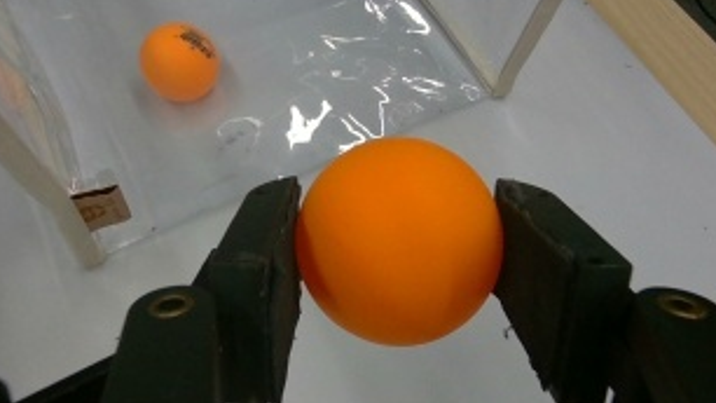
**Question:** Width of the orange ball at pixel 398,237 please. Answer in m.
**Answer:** 0.035

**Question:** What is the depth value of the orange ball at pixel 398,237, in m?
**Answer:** 0.078

